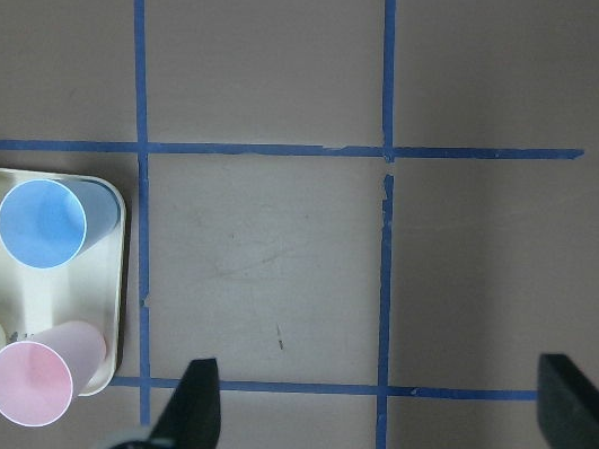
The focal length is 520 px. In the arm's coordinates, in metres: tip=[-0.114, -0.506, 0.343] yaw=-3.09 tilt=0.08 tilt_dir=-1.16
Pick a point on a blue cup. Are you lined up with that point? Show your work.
Blue cup: at (52, 220)
Spot straight below the gripper: (360, 224)
Error right in the image ≈ -0.294 m
Error up in the image ≈ 0.013 m
Image right, in the arm's axes = (cos(yaw), sin(yaw)) = (cos(-3.09), sin(-3.09)) = (-0.999, -0.052)
Image up, in the arm's axes = (-sin(yaw), cos(yaw)) = (0.052, -0.999)
Move = error right × image right + error up × image up = -0.294 × (-0.999, -0.052) + 0.013 × (0.052, -0.999) = (0.294, 0.002) m
New position = tip + move = (-0.114, -0.506) + (0.294, 0.002) = (0.180, -0.504) m
Length of the move = √(0.294² + 0.002²) = 0.294 m
Lined up (within 0.02 m)? 0.294 ≥ 0.02, so no
